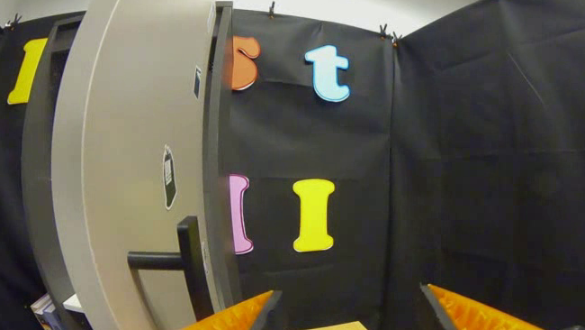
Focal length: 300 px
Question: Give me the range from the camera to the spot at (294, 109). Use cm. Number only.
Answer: 99.5

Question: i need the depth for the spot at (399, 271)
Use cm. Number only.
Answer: 101.7

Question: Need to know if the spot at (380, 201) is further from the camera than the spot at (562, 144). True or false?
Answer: True

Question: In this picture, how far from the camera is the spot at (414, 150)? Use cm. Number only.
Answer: 96.2

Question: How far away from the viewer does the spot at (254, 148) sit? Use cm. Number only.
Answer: 96.4

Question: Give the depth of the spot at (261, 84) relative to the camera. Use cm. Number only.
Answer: 95.7

